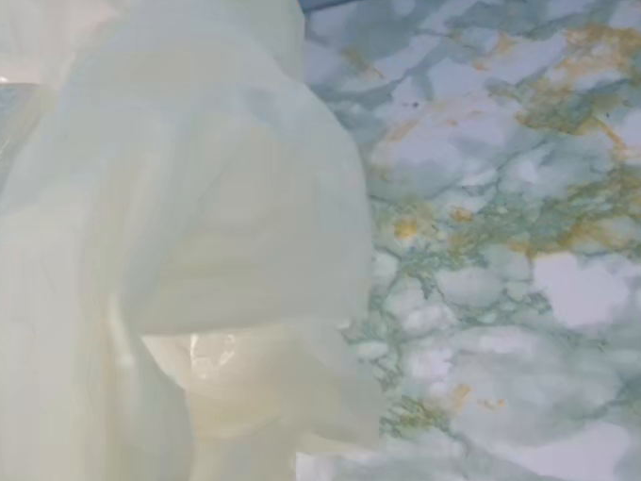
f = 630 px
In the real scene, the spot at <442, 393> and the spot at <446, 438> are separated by 24 millimetres, point to point.
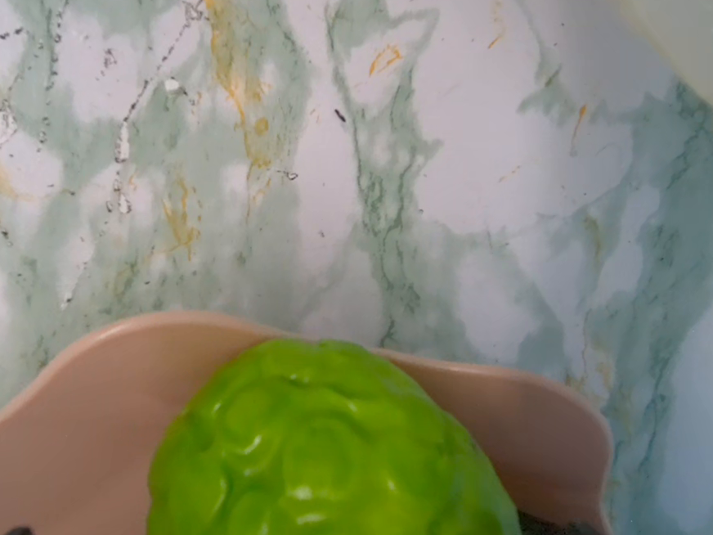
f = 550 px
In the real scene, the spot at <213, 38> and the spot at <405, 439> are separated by 128 millimetres, point to point.
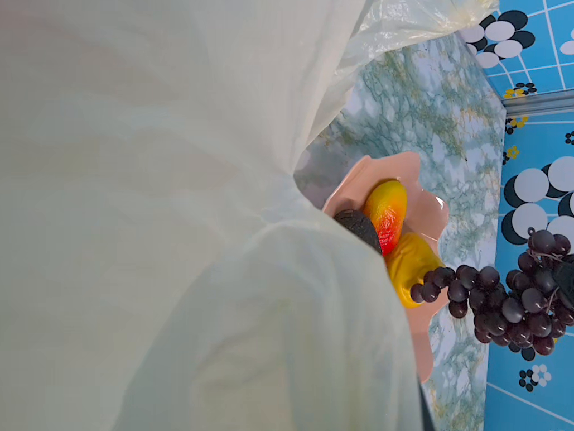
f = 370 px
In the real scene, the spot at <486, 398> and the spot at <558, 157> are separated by 507 millimetres, point to point.
